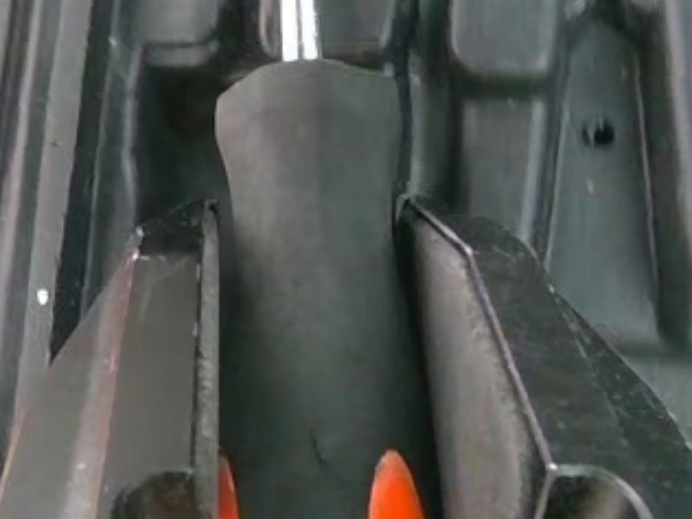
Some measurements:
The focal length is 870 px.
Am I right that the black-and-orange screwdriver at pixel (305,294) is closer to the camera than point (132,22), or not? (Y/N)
Y
